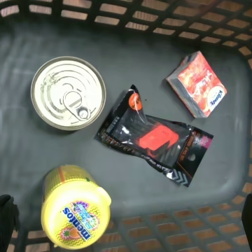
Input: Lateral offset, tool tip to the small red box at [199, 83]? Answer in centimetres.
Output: 8.9 cm to the right.
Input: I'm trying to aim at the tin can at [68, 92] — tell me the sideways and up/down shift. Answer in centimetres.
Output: Just 6.3 cm to the left and 0.1 cm up.
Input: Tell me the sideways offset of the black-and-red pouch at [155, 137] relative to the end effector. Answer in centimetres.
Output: 3.2 cm to the right to line up with the black-and-red pouch at [155, 137].
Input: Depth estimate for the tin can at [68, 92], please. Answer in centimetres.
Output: 23.3 cm, roughly.
